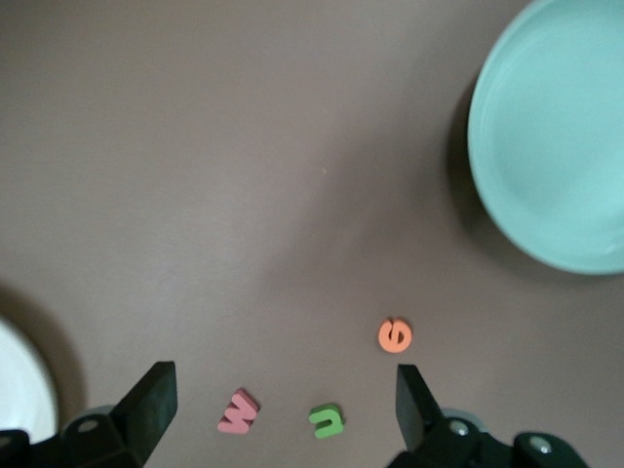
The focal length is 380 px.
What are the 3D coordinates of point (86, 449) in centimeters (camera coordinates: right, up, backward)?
(-5.9, -5.5, -9.6)

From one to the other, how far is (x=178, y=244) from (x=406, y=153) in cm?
18.8

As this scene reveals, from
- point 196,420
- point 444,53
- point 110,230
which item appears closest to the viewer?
point 444,53

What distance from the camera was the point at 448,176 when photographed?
0.28 meters

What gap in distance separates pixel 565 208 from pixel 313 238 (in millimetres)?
190

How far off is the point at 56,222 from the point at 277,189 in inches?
6.96

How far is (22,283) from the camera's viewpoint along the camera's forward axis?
0.30 meters

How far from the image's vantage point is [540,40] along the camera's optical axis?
0.856 feet

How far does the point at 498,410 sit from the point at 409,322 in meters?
0.11

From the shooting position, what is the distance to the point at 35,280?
0.30 m

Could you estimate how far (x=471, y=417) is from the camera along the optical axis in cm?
31.2

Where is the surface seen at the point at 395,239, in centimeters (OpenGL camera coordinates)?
(6.3, -0.3, -29.2)

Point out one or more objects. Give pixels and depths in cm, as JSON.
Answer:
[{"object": "green plate", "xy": [555, 146], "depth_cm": 27.5}]

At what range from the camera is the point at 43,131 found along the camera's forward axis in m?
0.28

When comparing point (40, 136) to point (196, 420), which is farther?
point (196, 420)

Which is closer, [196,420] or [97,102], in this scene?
[97,102]

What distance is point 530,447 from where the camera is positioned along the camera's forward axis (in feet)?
0.31

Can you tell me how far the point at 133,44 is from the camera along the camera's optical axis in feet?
0.91
